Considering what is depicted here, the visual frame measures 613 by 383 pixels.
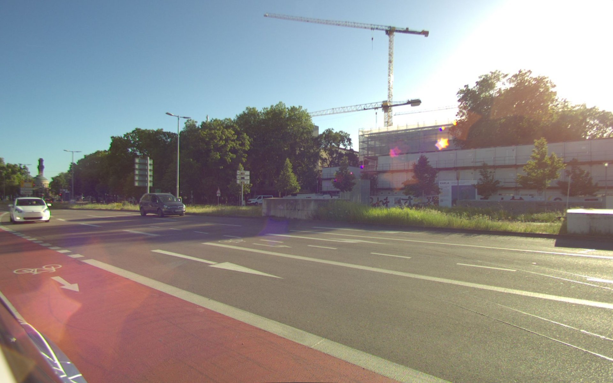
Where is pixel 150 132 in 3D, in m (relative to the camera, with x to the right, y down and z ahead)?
(-35.54, -13.18, 74.85)

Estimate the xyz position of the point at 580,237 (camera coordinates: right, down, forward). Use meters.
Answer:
(8.34, 1.37, 9.52)

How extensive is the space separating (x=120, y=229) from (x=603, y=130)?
7131 centimetres

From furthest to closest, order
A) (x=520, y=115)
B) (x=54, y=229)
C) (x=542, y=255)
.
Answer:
(x=520, y=115), (x=54, y=229), (x=542, y=255)

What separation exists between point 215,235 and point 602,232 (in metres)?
12.4

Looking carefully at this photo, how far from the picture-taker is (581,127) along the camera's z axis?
5506 centimetres

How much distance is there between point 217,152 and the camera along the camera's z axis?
64.7 m

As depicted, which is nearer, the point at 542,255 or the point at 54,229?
the point at 542,255

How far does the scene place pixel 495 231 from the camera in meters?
10.9

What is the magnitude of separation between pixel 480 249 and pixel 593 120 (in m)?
74.7

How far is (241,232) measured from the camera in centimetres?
1288

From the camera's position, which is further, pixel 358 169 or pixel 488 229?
pixel 358 169

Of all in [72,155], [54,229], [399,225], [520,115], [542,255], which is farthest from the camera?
[520,115]

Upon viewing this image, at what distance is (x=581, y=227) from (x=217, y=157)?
56.1 meters

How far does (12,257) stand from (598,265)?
13.2 m

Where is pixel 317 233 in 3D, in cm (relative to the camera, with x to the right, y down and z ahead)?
(58, 158, 1202)

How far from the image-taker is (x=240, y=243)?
988 centimetres

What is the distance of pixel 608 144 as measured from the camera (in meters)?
36.5

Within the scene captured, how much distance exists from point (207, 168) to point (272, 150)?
15.3 m

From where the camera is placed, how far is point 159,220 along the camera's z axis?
2023 cm

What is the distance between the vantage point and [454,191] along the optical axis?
4498 centimetres

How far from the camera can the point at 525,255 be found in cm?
701

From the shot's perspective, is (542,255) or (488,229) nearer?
(542,255)
